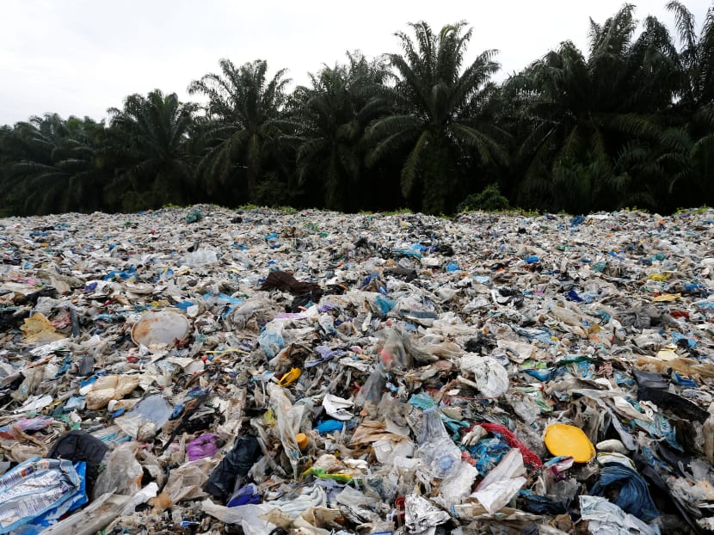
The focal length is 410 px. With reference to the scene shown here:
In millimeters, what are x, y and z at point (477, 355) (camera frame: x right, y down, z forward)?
(850, 620, 2904)

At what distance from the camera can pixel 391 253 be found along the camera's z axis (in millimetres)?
6363

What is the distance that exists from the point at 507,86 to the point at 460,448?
48.4 feet

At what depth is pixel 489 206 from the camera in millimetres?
13969

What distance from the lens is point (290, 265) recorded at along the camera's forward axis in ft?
20.4

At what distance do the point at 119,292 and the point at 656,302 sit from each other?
18.9 ft

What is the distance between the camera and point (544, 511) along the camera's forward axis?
176cm

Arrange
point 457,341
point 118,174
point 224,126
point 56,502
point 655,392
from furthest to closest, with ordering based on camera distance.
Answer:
point 118,174, point 224,126, point 457,341, point 655,392, point 56,502

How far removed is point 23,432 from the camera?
238 centimetres

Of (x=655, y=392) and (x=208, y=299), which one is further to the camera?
(x=208, y=299)

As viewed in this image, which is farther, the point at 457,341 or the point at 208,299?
the point at 208,299

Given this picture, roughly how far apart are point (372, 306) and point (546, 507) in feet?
8.06

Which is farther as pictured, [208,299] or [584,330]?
[208,299]

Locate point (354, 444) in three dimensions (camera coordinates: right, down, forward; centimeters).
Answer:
(-1, 95, 222)

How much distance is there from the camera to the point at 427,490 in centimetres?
183

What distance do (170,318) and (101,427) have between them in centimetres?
133

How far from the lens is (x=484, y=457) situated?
2025mm

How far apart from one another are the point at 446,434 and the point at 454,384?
19.4 inches

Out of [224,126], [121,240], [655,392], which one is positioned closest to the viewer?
[655,392]

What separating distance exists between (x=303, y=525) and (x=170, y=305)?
3.26 meters

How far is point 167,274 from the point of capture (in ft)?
17.9

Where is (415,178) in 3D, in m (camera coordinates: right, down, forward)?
(1.99, -3.05, 14.16)

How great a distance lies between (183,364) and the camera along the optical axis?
3.15 meters
